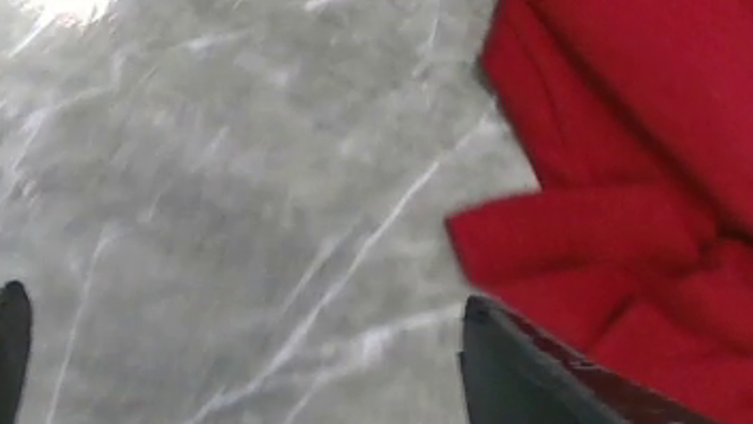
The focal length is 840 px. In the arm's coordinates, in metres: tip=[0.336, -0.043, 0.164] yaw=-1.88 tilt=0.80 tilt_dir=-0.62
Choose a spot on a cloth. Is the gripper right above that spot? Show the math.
Cloth: pixel (722, 58)
Going straight down, the gripper lands at: (132, 208)
Offset right in the image ≈ 0.228 m
Offset up in the image ≈ 0.057 m
Image right, in the arm's axes = (cos(yaw), sin(yaw)) = (cos(-1.88), sin(-1.88)) = (-0.304, -0.953)
Image up, in the arm's axes = (-sin(yaw), cos(yaw)) = (0.953, -0.304)
Move = offset right * image right + offset up * image up = 0.228 * (-0.304, -0.953) + 0.057 * (0.953, -0.304) = (-0.015, -0.235) m
New position = tip + move = (0.336, -0.043) + (-0.015, -0.235) = (0.321, -0.278) m
Distance to move = sqrt((-0.015)^2 + (-0.235)^2) = 0.235 m
Lined up (within 0.02 m)? 0.235 >= 0.02, so no
